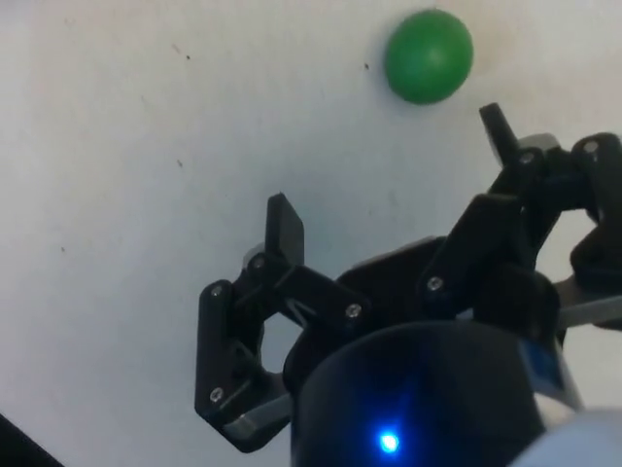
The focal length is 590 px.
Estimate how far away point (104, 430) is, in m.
0.54
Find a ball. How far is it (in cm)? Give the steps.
Location: (428, 55)
Opposite edges: (395, 29), (461, 84)
Apparent size = √((461 - 395)² + (84 - 29)²) = 86 px
Physical size ≈ 4.2 cm
Depth = focal length · physical size / apparent size = 590 · 4.2 / 86 = 28.8 cm
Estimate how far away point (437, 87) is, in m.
0.28
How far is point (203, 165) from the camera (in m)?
0.36
